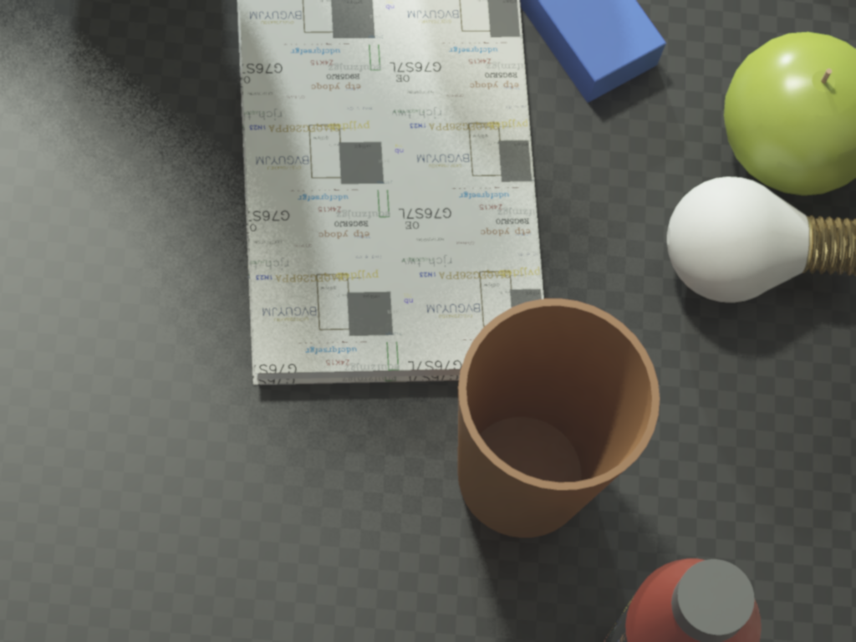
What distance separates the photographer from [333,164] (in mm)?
1230

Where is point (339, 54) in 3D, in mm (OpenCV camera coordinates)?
(-40, -121, 1250)

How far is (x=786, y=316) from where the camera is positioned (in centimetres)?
124.3

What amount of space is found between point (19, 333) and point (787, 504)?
0.345 m

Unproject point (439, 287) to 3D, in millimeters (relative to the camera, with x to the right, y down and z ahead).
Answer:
(5, -15, 1214)

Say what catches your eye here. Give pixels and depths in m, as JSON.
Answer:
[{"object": "bulb", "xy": [751, 241], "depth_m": 1.197}]

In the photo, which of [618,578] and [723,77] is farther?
[723,77]

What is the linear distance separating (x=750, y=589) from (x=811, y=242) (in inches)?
8.29

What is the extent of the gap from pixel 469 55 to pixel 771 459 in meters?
0.229

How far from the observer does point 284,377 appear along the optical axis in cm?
120.4

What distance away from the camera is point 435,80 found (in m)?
1.250

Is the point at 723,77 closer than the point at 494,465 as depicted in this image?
No

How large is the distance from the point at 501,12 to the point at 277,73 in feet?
0.358

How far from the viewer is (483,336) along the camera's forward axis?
1.108m

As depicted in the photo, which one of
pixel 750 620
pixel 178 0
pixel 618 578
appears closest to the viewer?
pixel 750 620

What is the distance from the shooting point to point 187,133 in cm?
124.4

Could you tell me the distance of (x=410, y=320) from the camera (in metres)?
1.207

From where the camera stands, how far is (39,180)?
122.8cm
